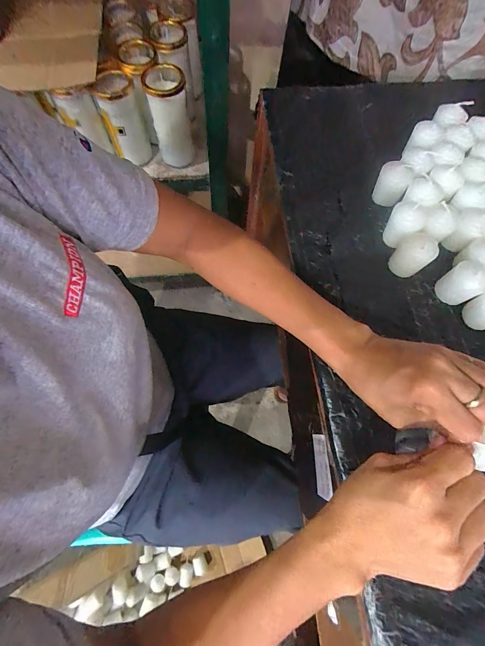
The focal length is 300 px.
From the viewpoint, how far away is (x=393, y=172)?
0.360 meters

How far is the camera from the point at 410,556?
0.206m

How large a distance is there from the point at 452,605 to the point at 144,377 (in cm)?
34.7

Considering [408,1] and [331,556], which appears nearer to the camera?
[331,556]

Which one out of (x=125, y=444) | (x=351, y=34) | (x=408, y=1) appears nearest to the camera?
(x=125, y=444)

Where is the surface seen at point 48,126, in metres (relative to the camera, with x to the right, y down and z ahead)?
(-0.137, -0.139, 0.211)

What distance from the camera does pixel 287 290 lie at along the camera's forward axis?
302mm

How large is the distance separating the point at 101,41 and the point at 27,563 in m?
0.787

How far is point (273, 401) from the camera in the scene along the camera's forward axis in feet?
3.431

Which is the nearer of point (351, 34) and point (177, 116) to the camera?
point (177, 116)

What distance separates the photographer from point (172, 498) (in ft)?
1.437

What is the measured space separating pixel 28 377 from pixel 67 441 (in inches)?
2.28

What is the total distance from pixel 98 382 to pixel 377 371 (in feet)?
0.772

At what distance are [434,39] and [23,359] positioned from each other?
72.9 centimetres

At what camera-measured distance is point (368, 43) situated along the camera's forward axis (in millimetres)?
583

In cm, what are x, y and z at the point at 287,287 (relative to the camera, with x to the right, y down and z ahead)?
(4.5, -3.6, 30.3)

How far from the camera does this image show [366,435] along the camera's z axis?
0.940ft

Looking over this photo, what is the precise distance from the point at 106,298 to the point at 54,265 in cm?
4.8

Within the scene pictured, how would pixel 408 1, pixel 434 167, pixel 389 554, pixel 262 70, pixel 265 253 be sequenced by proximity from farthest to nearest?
pixel 262 70, pixel 408 1, pixel 434 167, pixel 265 253, pixel 389 554

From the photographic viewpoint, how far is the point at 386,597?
0.250 m

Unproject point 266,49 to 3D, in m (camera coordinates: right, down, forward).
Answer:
(0.068, -0.781, 0.856)

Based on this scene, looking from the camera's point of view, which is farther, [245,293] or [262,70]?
[262,70]

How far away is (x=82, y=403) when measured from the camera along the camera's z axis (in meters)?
0.241
